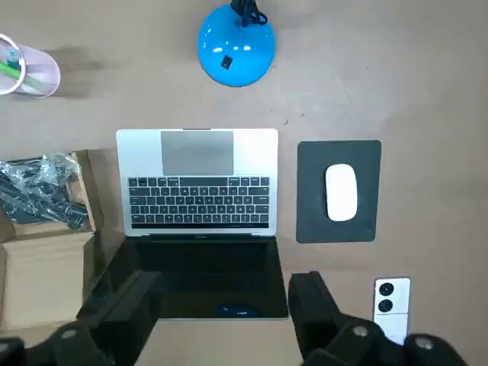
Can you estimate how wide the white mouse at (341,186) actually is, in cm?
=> Roughly 5.9 centimetres.
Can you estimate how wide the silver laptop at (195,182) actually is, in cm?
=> Roughly 20.7 centimetres.
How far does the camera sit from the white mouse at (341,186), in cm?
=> Close to 56.1 centimetres.
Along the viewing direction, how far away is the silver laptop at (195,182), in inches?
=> It's 22.6 inches away.
